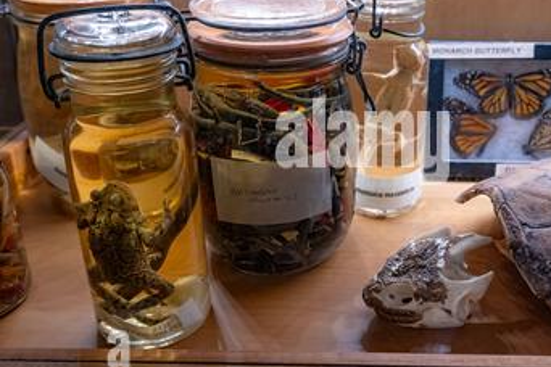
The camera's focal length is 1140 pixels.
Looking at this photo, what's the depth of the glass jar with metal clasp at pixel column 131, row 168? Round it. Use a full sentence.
The glass jar with metal clasp at pixel column 131, row 168 lies at roughly 70 centimeters from the camera.
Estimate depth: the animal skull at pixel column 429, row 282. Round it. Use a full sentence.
From where the picture was taken, the animal skull at pixel column 429, row 282 is about 75 centimeters away.
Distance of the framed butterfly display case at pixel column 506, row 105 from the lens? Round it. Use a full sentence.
The camera sees the framed butterfly display case at pixel column 506, row 105 at a depth of 95 centimeters.
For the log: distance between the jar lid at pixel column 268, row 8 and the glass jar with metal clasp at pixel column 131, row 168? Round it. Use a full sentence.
A straight line from the jar lid at pixel column 268, row 8 to the glass jar with metal clasp at pixel column 131, row 168 would be 14 centimeters long.
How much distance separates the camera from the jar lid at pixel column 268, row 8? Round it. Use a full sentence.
Relative to the camera, the jar lid at pixel column 268, row 8 sits at a depth of 75 centimeters.
